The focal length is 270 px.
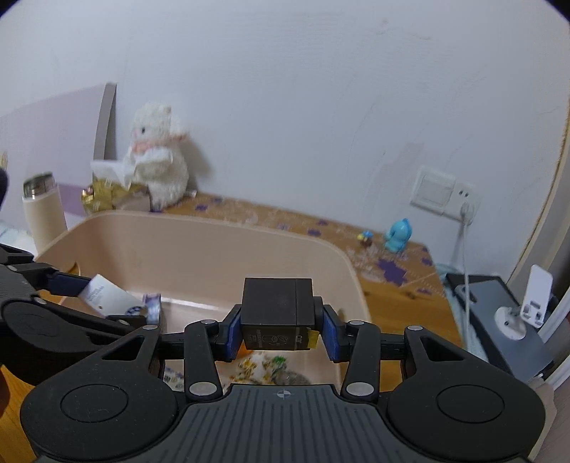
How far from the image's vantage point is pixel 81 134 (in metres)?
0.523

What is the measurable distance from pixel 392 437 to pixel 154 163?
0.558 m

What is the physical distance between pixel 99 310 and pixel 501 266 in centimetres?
84.4

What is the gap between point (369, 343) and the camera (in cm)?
8.2

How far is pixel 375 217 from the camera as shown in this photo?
0.578 metres

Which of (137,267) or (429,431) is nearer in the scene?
(429,431)

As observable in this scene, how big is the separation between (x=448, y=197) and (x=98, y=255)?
0.651m

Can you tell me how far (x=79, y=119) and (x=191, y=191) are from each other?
423 mm

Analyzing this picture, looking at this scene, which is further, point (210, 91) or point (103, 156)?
point (103, 156)

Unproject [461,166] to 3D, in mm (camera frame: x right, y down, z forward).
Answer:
(388, -185, 470)

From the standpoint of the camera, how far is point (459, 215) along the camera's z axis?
1.706 ft

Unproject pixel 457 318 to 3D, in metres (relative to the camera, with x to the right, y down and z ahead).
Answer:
(0.355, 0.142, 0.453)

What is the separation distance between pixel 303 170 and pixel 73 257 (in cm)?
46.6

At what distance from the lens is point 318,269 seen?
0.276 m

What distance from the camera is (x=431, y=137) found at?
459 millimetres

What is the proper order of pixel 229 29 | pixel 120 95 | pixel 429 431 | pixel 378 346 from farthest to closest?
pixel 120 95
pixel 229 29
pixel 378 346
pixel 429 431

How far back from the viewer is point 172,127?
1.550 feet

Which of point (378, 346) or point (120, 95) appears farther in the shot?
point (120, 95)

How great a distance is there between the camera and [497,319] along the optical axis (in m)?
0.421

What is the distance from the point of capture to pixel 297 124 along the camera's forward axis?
0.509m

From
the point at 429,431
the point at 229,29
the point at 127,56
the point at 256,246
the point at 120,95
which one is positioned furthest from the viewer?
the point at 120,95

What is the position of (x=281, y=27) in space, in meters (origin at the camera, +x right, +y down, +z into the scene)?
(-0.006, -0.452, 0.400)

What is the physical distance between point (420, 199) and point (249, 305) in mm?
529
